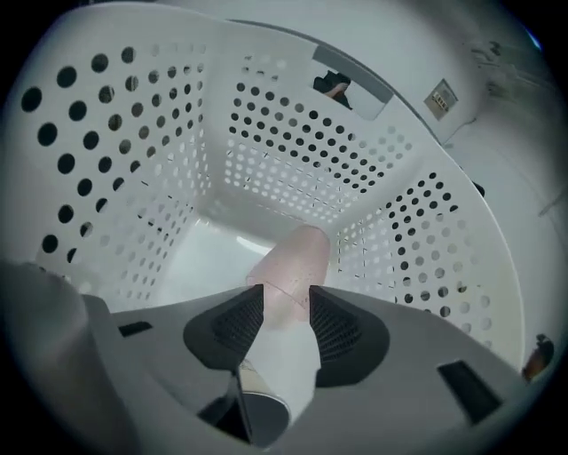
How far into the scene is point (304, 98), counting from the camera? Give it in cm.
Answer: about 10.1 centimetres
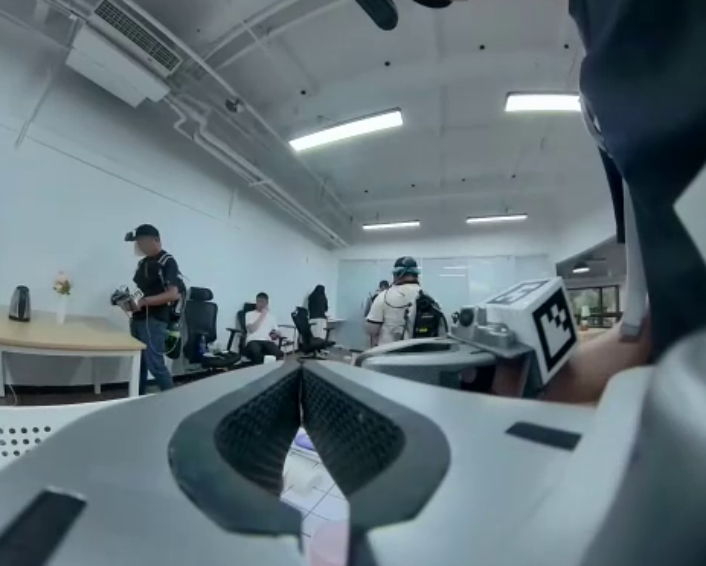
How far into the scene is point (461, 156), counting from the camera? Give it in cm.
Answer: about 375.3 centimetres
